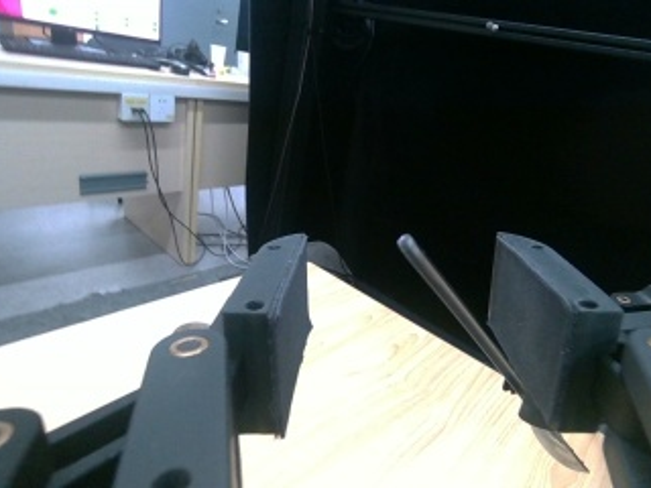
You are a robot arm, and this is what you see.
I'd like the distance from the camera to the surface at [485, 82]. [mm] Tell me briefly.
Seen from the camera, the surface at [485, 82] lies at a depth of 1163 mm.
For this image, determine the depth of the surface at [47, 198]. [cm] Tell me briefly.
The camera is separated from the surface at [47, 198] by 137.5 cm.
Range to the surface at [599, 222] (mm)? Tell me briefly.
The estimated depth of the surface at [599, 222] from the camera is 1030 mm.
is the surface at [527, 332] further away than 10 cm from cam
no
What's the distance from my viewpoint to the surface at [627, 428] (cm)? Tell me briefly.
Looking through the camera, the surface at [627, 428] is about 6.2 cm away.
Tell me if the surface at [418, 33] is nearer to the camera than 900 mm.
no
